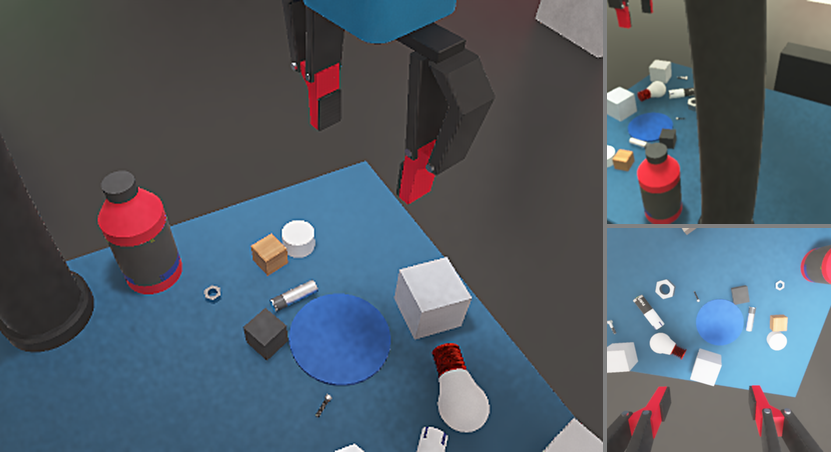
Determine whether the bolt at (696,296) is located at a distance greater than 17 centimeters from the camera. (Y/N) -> Y
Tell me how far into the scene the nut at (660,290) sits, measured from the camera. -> Roughly 37.3 centimeters.
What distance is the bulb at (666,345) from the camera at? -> Roughly 38.6 centimeters.
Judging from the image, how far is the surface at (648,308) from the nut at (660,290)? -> 4.3 centimeters or so.
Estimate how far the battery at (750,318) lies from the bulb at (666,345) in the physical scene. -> Best guess: 17.9 centimeters.
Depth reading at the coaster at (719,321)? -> 40.3 centimeters.
